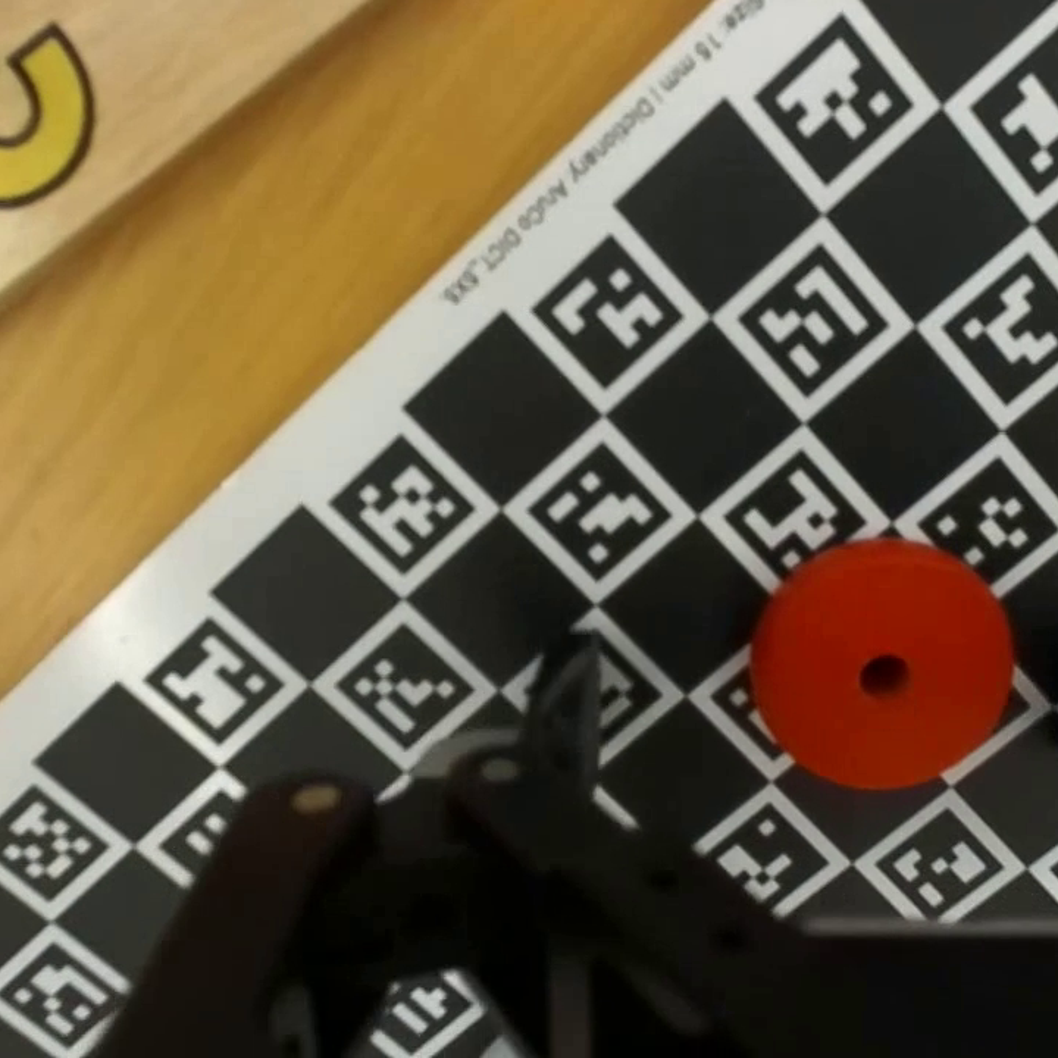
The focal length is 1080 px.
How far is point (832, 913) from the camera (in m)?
0.175
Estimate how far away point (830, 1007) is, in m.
0.076
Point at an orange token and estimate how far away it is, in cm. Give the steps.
Location: (885, 735)
Edges: (776, 743), (985, 582)
Size in the image = sqrt((985 - 776)^2 + (743 - 582)^2) = 264 px
True size ≈ 3.7 cm
Distance from the camera = focal length * true size / size in the image = 1080 * 3.7 / 264 = 15.1 cm
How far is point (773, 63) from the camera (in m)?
0.138
